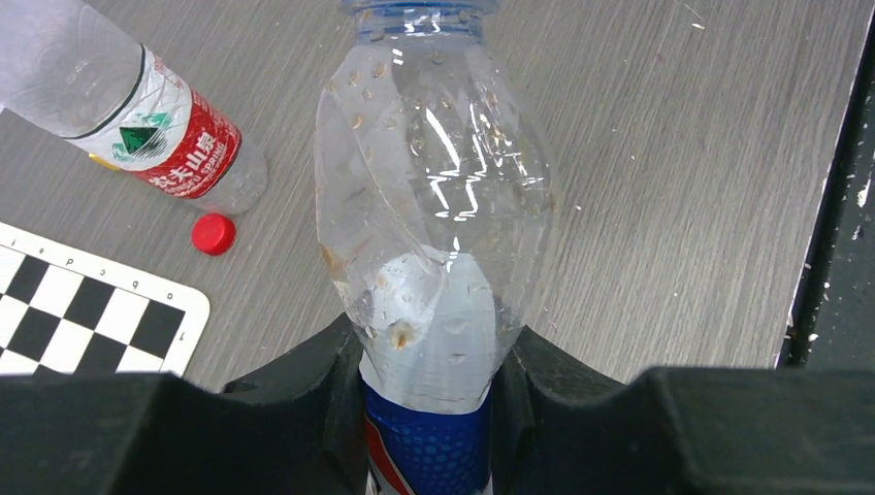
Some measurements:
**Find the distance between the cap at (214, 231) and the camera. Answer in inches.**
13.1 inches

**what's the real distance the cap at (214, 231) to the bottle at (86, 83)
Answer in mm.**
138 millimetres

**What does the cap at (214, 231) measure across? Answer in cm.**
3.3 centimetres

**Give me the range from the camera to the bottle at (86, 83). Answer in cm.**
21.3 centimetres

